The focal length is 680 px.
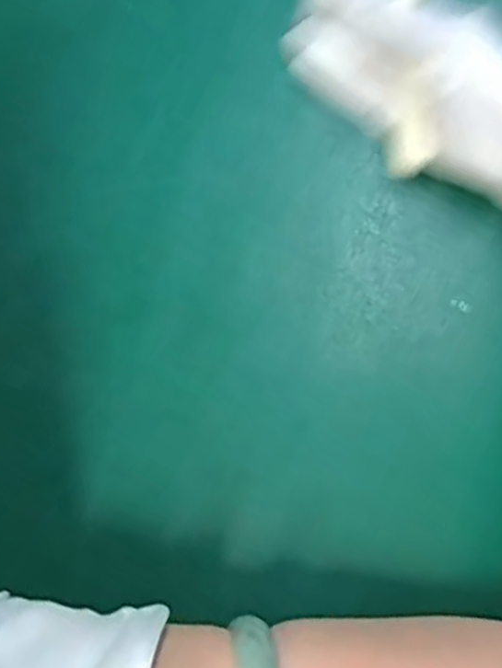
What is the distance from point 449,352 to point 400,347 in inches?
1.05

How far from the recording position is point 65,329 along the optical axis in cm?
38.9

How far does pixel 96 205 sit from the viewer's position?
40.5 cm

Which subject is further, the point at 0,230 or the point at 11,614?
the point at 0,230

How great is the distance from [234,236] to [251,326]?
0.05m

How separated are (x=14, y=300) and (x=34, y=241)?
3.6cm

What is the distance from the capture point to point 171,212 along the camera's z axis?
39.8 centimetres

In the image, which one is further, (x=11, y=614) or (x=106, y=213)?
(x=106, y=213)

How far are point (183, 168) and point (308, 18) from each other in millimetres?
119

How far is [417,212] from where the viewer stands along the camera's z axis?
374mm

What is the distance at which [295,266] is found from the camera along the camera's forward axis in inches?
15.04

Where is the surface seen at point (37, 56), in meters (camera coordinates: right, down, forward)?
(-0.136, -0.178, 0.426)

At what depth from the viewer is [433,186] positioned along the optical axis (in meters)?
0.37

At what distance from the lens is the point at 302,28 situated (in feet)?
1.27

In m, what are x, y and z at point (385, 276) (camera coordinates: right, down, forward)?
(0.076, -0.034, 0.376)

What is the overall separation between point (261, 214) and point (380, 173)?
0.07 meters

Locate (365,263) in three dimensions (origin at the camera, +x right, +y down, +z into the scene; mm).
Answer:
(65, -41, 378)

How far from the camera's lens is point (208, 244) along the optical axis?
0.39 m

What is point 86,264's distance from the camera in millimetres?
397

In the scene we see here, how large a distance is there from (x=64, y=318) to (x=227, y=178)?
4.68 inches
